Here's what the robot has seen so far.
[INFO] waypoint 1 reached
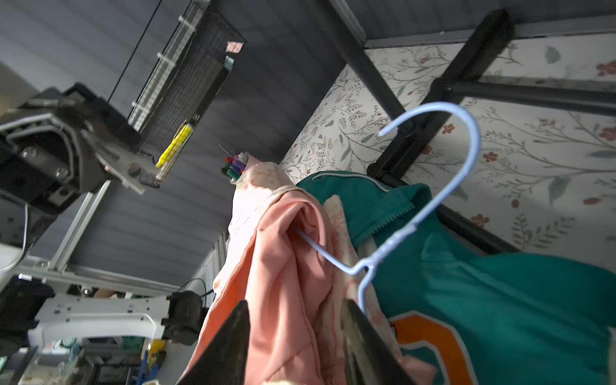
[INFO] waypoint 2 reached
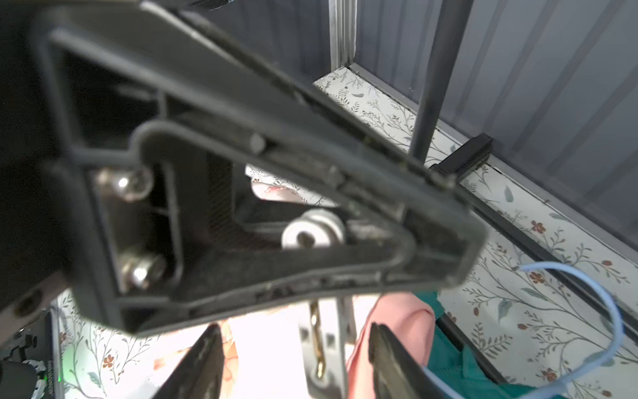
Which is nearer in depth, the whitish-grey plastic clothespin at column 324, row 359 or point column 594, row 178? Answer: Looks like the whitish-grey plastic clothespin at column 324, row 359.
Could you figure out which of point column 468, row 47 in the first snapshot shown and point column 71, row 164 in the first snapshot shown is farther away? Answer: Probably point column 468, row 47 in the first snapshot shown.
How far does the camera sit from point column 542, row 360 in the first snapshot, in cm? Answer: That's 11.0 cm.
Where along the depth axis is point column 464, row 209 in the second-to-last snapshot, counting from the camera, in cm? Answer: I'd say 27.2 cm.
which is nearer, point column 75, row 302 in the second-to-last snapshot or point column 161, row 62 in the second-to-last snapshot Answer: Point column 75, row 302 in the second-to-last snapshot sits closer.
